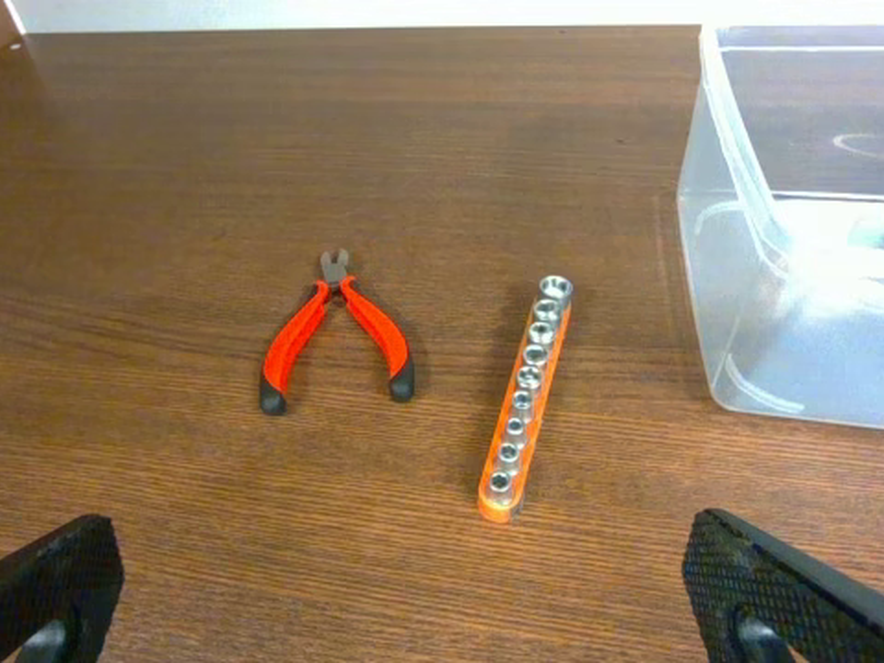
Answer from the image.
end effector approach offset of the pliers at (337, 286) = 23 centimetres.
the orange socket rail at (522, 413) camera range = 25 centimetres.
the pliers at (337, 286) left/right of gripper = Left.
the orange socket rail at (522, 413) left-right relation to gripper = Right.
